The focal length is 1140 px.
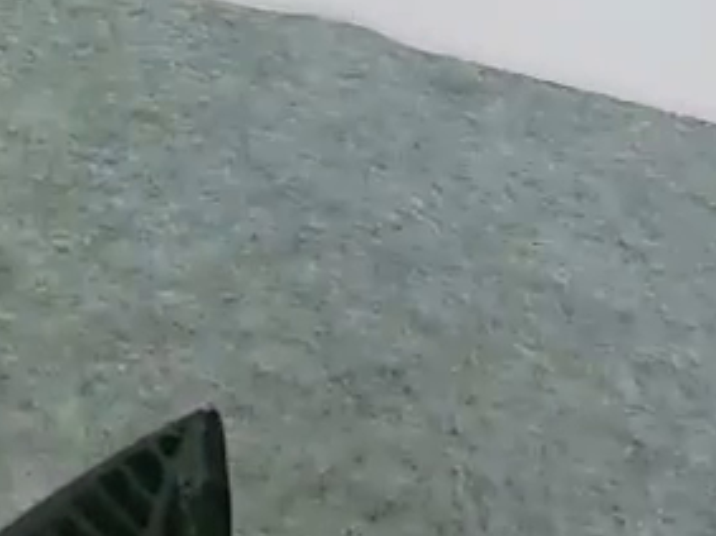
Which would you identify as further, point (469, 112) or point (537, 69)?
point (537, 69)

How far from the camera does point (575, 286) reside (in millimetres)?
350

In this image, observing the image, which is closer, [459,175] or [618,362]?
[618,362]

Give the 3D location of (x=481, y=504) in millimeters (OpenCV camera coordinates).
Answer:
(30, 56, 276)

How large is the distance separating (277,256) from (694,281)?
0.143 meters

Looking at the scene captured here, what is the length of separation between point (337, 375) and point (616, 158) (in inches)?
6.63

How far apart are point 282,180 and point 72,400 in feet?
0.351

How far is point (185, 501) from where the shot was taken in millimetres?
112

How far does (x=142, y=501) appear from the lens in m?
0.106

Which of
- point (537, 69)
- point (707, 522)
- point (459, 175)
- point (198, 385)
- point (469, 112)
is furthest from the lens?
point (537, 69)

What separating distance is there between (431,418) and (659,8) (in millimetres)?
210

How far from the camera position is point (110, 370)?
0.267 m

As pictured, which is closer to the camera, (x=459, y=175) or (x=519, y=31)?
(x=459, y=175)

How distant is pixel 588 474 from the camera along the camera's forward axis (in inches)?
11.66

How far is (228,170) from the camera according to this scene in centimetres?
33.2

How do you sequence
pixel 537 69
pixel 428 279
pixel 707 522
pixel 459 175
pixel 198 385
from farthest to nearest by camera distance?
pixel 537 69
pixel 459 175
pixel 428 279
pixel 707 522
pixel 198 385

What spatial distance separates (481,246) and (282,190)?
64 millimetres

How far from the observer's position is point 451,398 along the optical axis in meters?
0.298

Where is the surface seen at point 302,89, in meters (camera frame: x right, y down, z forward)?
(-0.018, -0.059, 0.374)

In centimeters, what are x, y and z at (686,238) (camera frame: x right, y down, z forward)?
(11.1, -1.0, 38.8)

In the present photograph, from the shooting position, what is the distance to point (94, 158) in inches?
12.45

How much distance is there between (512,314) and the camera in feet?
1.086

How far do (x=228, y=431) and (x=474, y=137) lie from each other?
0.164 m
